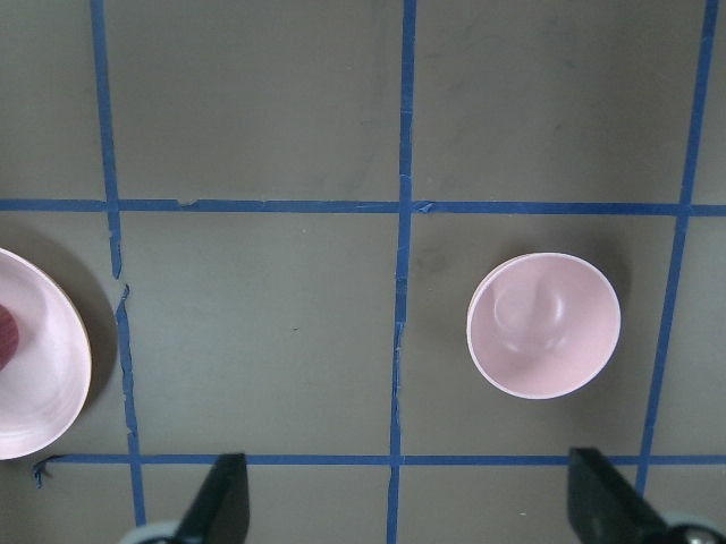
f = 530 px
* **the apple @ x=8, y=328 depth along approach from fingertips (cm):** 27
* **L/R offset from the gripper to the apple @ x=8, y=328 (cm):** 31 left
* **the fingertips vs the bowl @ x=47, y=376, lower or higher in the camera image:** lower
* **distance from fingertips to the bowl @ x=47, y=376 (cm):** 42
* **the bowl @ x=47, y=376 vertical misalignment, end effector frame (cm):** 6 down
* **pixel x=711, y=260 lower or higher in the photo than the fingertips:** higher
